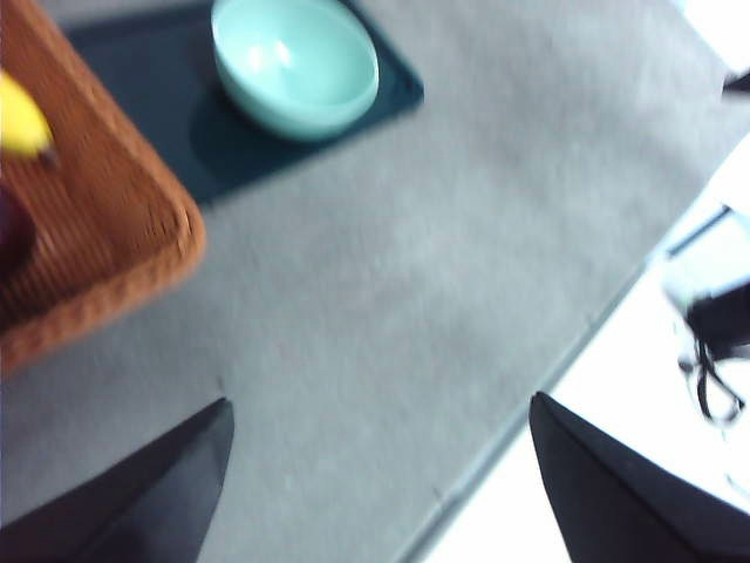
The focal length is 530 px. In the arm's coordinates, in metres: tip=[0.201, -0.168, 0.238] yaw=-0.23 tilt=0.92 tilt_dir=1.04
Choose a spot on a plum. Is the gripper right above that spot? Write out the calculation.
Plum: pixel (13, 229)
Going straight down, the gripper lands at: (248, 512)
Offset right in the picture ≈ -0.133 m
Offset up in the picture ≈ 0.113 m
Picture right, in the arm's axes = (cos(yaw), sin(yaw)) = (cos(-0.23), sin(-0.23)) = (0.974, -0.228)
Picture up, in the arm's axes = (-sin(yaw), cos(yaw)) = (0.228, 0.974)
Move = offset right × picture right + offset up × picture up = -0.133 × (0.974, -0.228) + 0.113 × (0.228, 0.974) = (-0.104, 0.140) m
New position = tip + move = (0.201, -0.168) + (-0.104, 0.140) = (0.097, -0.028) m
Length of the move = √((-0.104)² + 0.140²) = 0.174 m
Lined up (within 0.02 m)? 0.174 ≥ 0.02, so no
